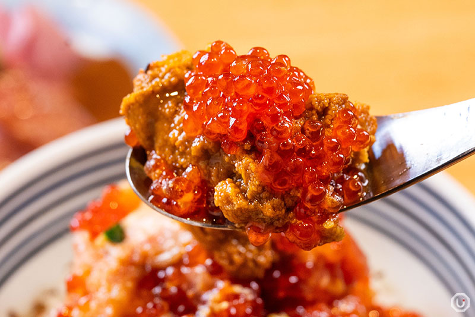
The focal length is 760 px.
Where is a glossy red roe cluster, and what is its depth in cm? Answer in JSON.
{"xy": [276, 132], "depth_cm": 17.2}
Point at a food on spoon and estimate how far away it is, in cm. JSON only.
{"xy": [249, 143], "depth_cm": 17.7}
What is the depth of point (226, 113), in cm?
17.4
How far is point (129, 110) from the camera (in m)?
0.195
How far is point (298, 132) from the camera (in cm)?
17.7
